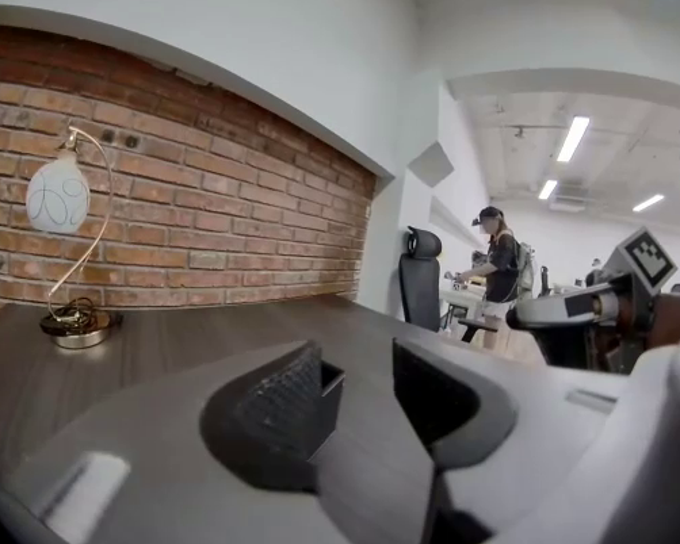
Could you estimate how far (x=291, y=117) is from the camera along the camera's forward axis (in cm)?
55.9

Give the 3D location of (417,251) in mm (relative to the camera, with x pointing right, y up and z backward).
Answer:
(370, 95, -923)

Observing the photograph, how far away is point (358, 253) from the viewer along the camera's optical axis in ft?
3.650

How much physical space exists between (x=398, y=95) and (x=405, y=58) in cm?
33.5

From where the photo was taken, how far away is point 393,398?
0.367 meters

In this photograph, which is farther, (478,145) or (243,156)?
(478,145)

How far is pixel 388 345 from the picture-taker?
1.894 feet

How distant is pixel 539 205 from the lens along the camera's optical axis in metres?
3.285

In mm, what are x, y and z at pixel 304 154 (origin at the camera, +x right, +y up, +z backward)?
(-150, 459, -723)

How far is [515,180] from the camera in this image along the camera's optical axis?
324.7 cm

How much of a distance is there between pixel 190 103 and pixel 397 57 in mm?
1141

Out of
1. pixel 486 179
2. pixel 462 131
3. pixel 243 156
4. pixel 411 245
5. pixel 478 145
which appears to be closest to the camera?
pixel 243 156

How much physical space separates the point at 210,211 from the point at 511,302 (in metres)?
2.081

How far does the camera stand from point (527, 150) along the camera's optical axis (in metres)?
2.197

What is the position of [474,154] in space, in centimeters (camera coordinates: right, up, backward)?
(218.8, 186.4, -255.6)

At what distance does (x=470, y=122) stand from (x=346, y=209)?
2.825 m

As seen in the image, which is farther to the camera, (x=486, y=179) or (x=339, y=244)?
(x=486, y=179)

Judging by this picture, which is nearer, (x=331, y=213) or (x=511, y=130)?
(x=331, y=213)

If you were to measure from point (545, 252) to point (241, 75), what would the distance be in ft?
18.736

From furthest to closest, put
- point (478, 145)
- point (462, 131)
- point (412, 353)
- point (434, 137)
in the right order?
point (478, 145)
point (462, 131)
point (434, 137)
point (412, 353)

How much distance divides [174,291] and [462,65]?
5.837 feet

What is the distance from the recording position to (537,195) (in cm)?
318.5

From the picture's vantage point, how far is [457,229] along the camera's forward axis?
260.0 cm
